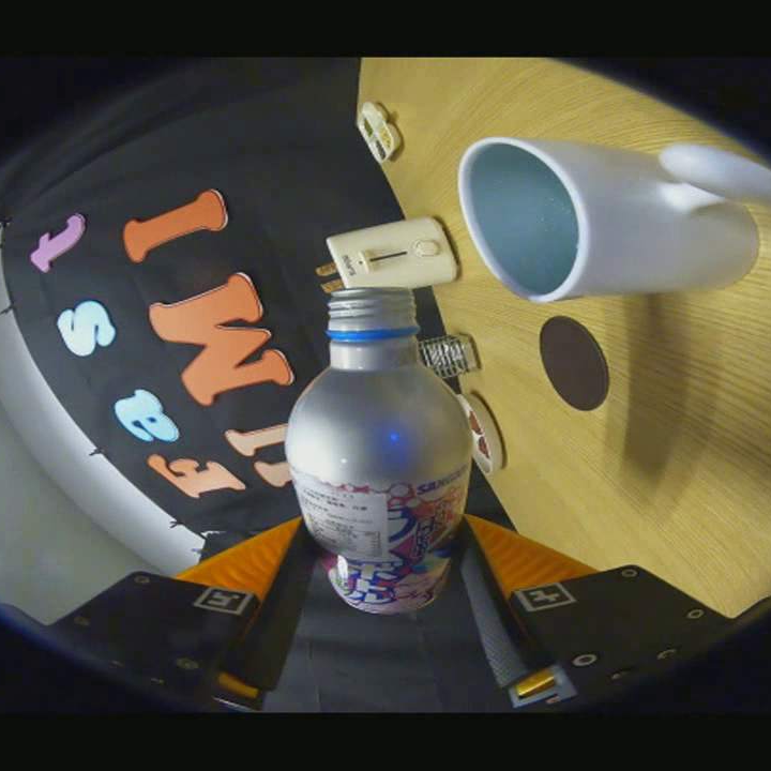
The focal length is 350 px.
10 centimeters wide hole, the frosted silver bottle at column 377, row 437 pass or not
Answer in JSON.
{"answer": true}
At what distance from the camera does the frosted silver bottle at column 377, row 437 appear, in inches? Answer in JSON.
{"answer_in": 3.8}
